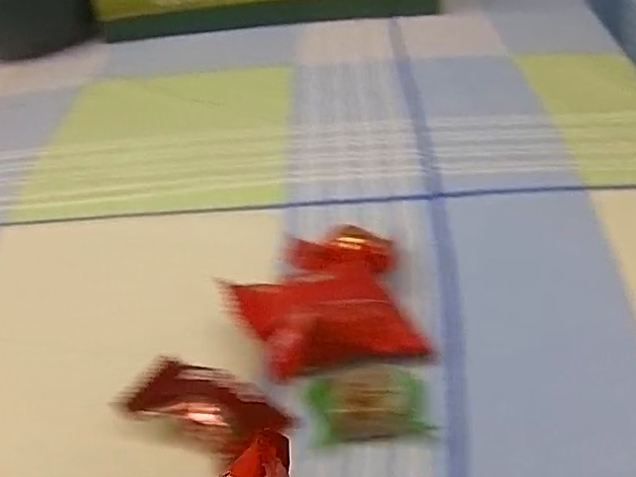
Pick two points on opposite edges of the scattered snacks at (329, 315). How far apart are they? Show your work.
Physical span ~ 3.3 cm
Edge pixels: (322, 272), (337, 364)
Span in the image = sqrt((337 - 322)**2 + (364 - 272)**2) = 93 px
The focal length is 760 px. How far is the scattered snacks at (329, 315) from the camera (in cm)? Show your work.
Depth = focal length * physical span / span in the image = 760 * 3.3 / 93 = 27.0 cm
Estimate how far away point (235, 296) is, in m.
0.273
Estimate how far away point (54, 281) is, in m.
0.341
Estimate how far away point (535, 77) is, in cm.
43.2
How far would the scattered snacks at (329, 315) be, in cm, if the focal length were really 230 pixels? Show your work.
Depth = focal length * physical span / span in the image = 230 * 3.3 / 93 = 8.2 cm
